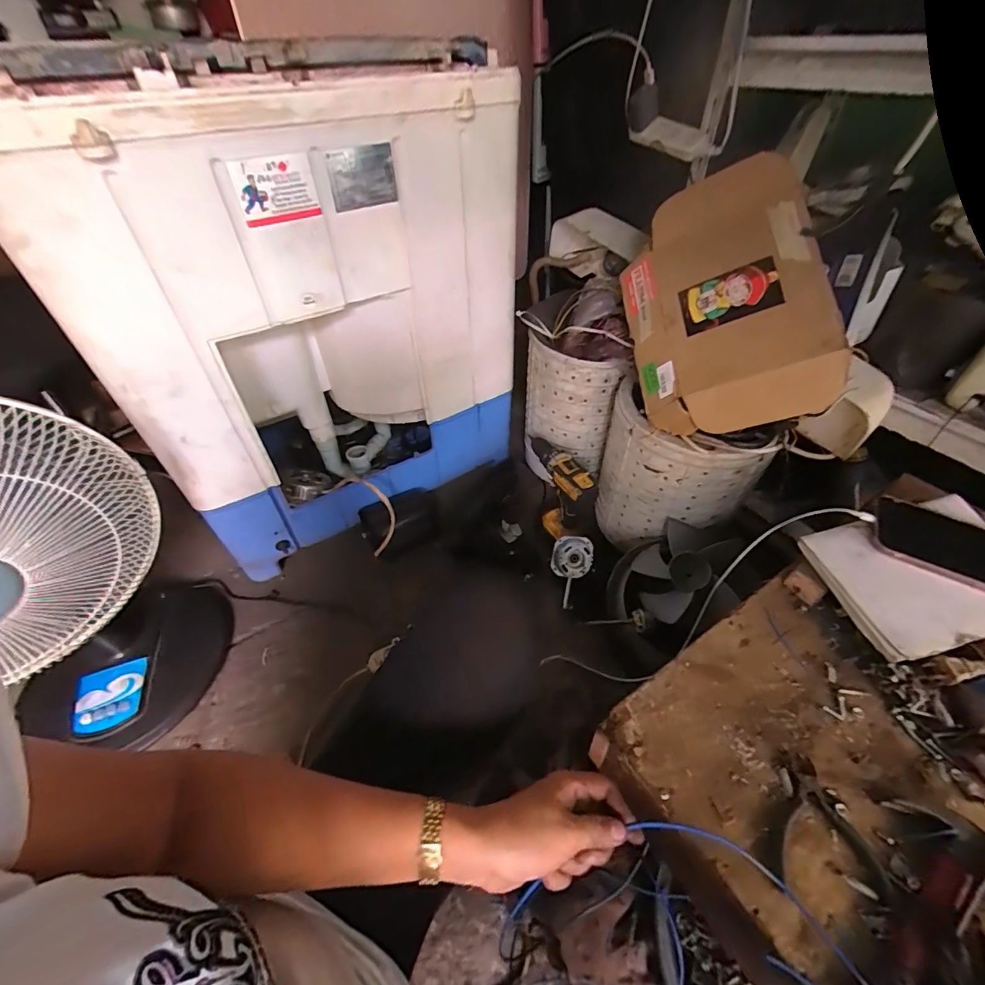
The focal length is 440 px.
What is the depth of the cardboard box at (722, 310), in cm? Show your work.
Opposite edges: (708, 176), (763, 425)
True size ≈ 37.7 cm
Size in pixels = sqrt((763 - 708)^2 + (425 - 176)^2) = 255 px
Distance from the camera = focal length * true size / size in pixels = 440 * 37.7 / 255 = 65.1 cm
